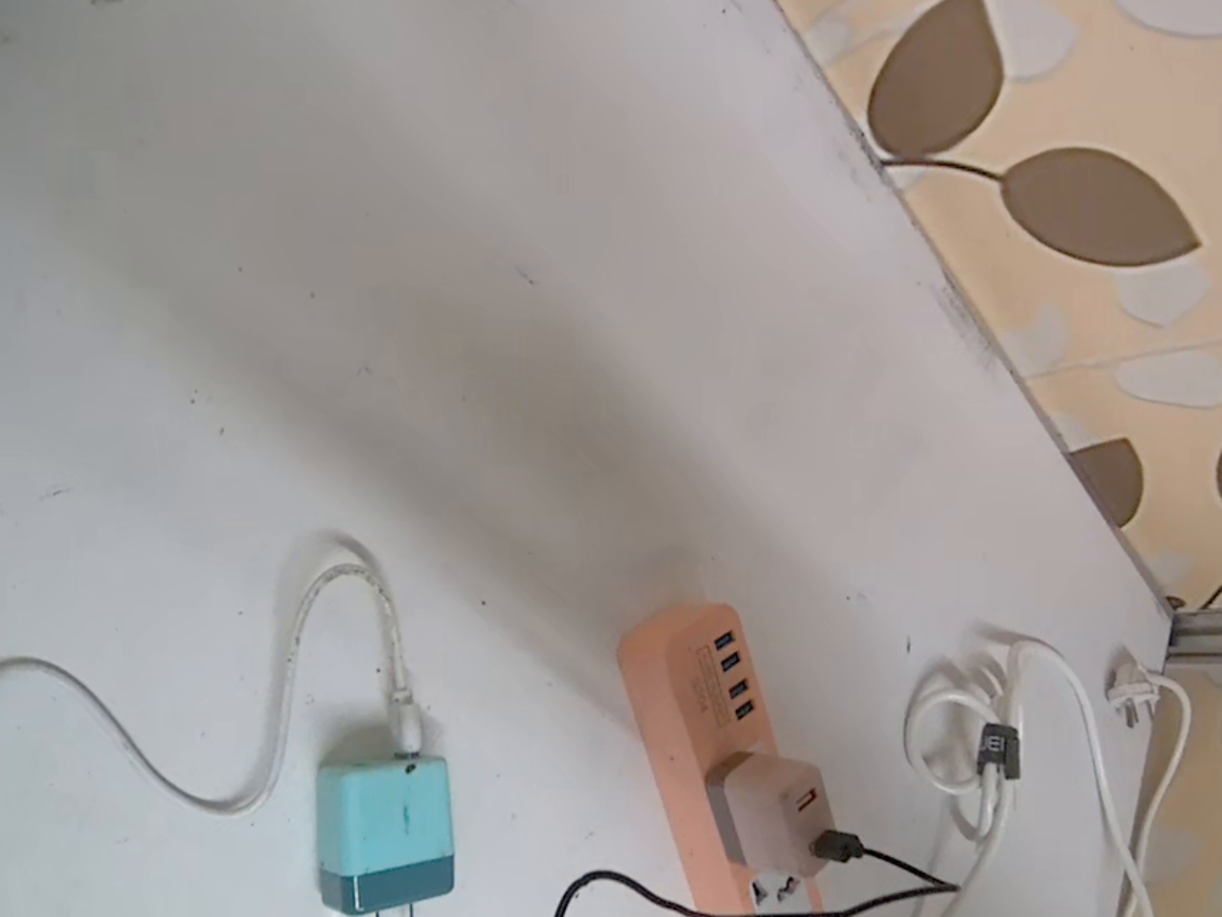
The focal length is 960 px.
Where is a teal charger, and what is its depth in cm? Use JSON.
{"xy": [382, 800], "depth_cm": 31.5}
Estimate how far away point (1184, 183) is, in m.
0.52
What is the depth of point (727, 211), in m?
0.47
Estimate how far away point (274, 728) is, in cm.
31.8
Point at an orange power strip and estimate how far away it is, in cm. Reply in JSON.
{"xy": [695, 693], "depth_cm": 40.1}
